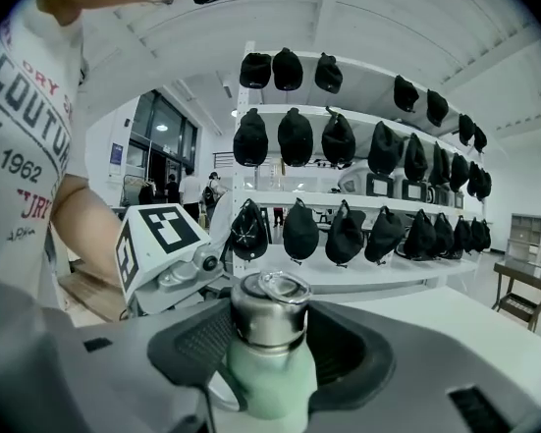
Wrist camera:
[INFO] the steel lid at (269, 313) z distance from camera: 84mm.
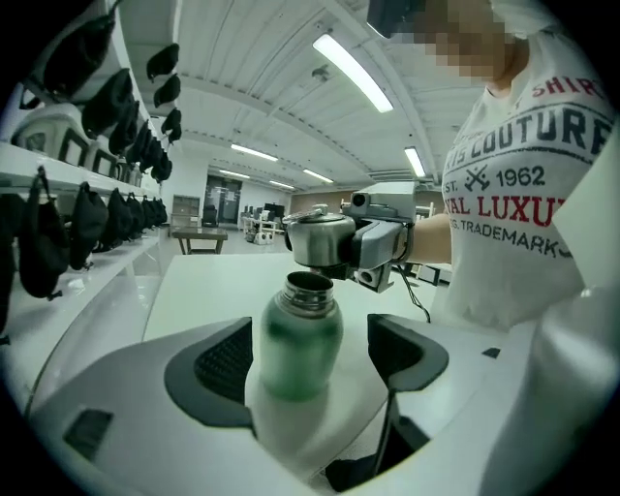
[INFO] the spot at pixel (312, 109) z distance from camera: 1985mm.
